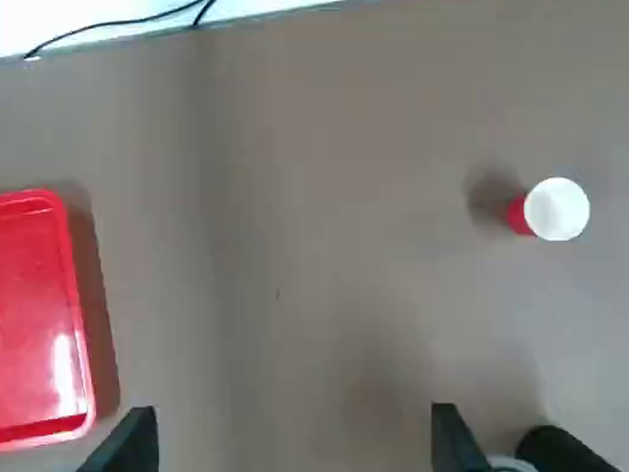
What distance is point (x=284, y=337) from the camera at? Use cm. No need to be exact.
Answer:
It's about 62 cm away.
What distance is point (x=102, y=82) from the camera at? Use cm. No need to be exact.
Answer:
It's about 65 cm away.
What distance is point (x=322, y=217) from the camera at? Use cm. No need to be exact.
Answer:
It's about 63 cm away.
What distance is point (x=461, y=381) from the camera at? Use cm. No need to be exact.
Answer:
It's about 61 cm away.
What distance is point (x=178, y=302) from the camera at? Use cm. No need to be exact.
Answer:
It's about 63 cm away.
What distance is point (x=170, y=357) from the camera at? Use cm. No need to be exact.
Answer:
It's about 63 cm away.
